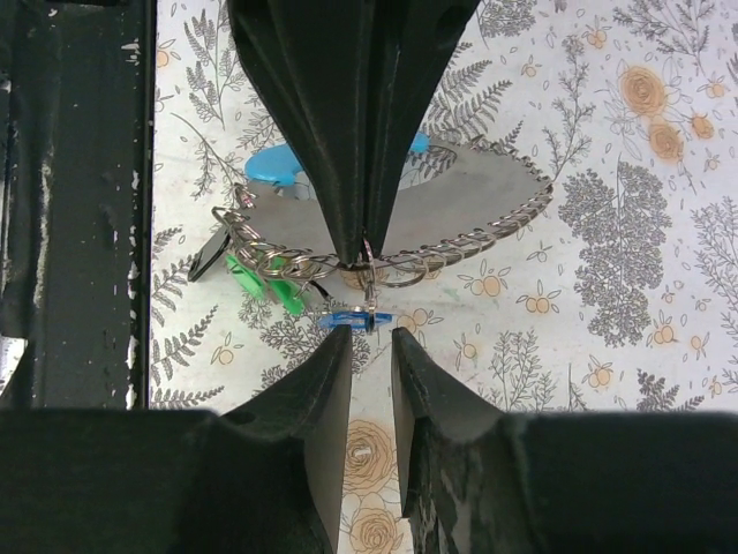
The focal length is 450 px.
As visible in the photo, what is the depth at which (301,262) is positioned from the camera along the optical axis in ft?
0.530

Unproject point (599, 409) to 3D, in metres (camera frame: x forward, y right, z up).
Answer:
(0.282, 0.142, -0.080)

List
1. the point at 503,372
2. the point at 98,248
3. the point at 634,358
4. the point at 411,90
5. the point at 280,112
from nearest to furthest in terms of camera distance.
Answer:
1. the point at 411,90
2. the point at 280,112
3. the point at 98,248
4. the point at 503,372
5. the point at 634,358

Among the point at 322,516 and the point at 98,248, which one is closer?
the point at 322,516

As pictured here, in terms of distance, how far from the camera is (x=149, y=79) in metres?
0.251

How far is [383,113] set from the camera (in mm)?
110

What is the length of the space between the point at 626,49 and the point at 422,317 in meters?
0.260

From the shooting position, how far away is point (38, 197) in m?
0.229

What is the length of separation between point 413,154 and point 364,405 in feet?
0.505

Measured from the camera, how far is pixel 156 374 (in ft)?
0.753

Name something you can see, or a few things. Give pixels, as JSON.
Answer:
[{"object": "thin metal keyring", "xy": [389, 276]}, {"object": "small blue-capped silver key", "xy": [354, 321]}]

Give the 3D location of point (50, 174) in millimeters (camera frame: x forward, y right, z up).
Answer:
(232, -168, 56)

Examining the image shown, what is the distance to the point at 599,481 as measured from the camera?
0.102 feet

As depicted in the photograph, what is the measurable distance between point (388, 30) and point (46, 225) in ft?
0.712

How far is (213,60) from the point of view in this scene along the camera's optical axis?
0.261m

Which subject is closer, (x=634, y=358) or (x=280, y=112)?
(x=280, y=112)

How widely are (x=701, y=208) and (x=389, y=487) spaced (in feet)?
0.966

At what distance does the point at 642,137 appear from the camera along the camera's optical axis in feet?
1.058
